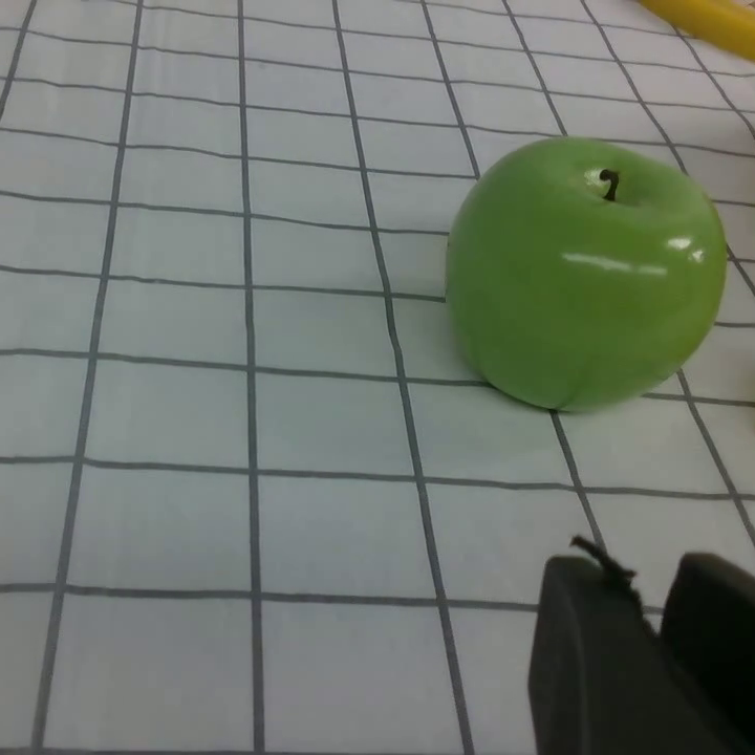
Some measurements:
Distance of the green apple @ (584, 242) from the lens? 25.0 cm
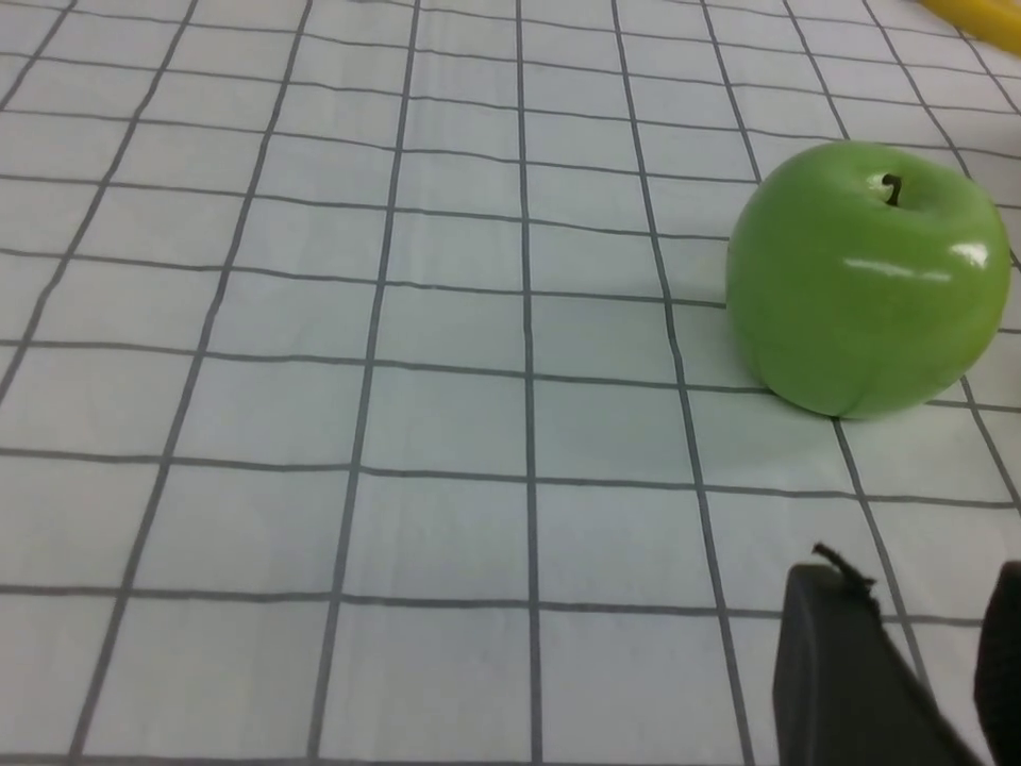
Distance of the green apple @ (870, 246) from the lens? 25.0 cm
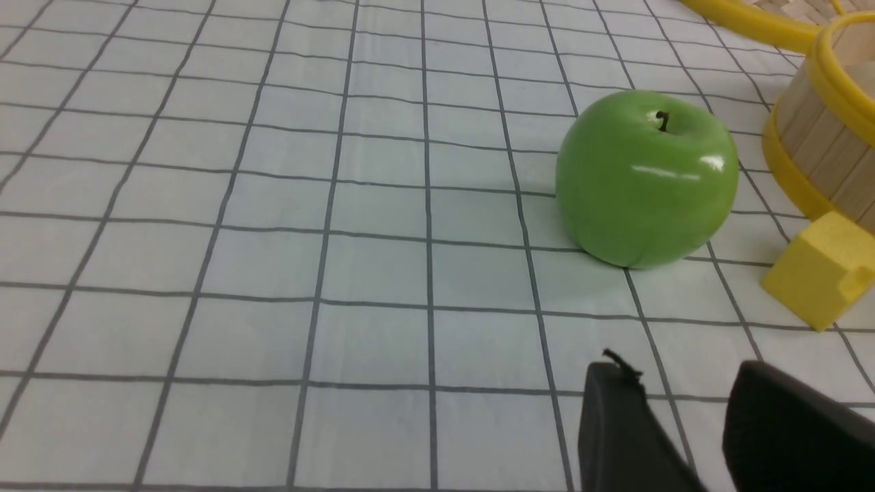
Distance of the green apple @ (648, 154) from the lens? 25.0 cm
